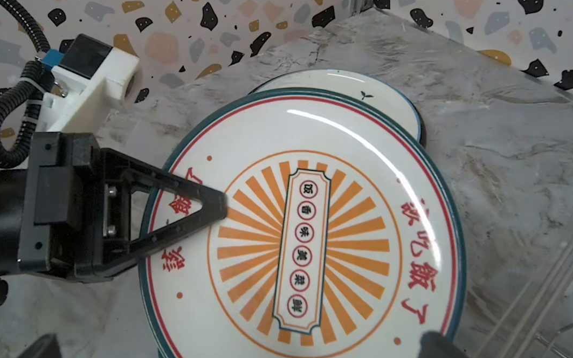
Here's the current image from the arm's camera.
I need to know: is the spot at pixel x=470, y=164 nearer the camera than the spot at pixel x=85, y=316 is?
no

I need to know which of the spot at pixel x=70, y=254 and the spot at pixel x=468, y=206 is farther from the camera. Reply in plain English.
That would be the spot at pixel x=468, y=206.

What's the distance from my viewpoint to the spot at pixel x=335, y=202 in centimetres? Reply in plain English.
Approximately 22.9 centimeters.

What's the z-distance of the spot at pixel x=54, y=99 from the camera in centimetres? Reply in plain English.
Maybe 20.8 centimeters.

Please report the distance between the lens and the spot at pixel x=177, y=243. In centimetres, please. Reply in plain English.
Around 22.3 centimeters.

